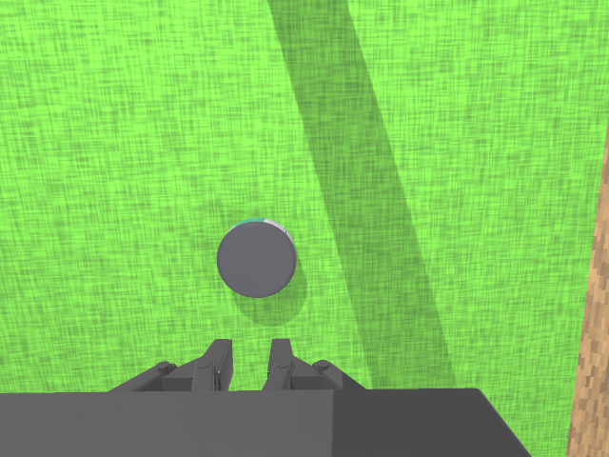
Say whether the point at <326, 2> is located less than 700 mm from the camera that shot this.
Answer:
Yes.
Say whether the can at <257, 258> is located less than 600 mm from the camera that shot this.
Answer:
Yes.
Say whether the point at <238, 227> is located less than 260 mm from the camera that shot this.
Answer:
No.
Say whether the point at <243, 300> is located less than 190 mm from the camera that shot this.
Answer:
No.
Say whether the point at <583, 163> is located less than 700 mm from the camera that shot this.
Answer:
Yes.
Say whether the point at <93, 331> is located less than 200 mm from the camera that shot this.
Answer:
No.
